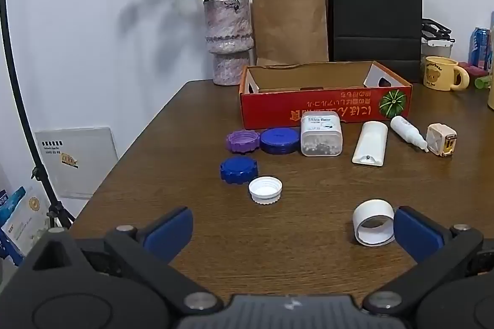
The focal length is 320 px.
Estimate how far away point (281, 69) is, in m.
0.775
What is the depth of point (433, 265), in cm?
7.0
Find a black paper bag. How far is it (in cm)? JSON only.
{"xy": [374, 3], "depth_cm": 78.4}
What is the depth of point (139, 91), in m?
0.978
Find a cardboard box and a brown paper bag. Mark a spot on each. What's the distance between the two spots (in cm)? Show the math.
Cardboard box: pixel (362, 90), depth ≈ 57.5 cm
Brown paper bag: pixel (287, 16), depth ≈ 84.0 cm
Gap across the image ≈ 28.6 cm
Depth gap = 84.0 − 57.5 = 26.5 cm
Total distance = √(gap across the image² + depth gap²) = √(28.6² + 26.5²) = 39.0 cm
